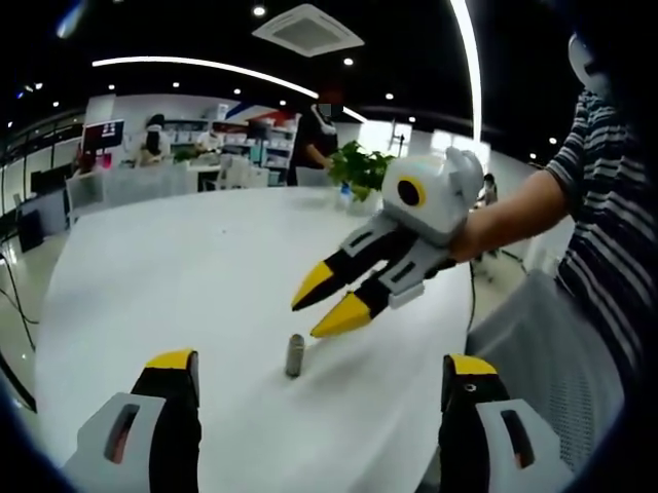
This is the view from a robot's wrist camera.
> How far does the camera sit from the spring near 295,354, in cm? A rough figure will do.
About 19 cm.
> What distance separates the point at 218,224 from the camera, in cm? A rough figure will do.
About 58 cm.
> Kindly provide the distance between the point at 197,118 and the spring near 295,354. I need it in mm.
About 5083 mm.
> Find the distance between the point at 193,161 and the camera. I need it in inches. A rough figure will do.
About 104 in.
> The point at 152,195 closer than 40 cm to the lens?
No.
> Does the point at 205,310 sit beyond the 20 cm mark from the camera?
Yes.
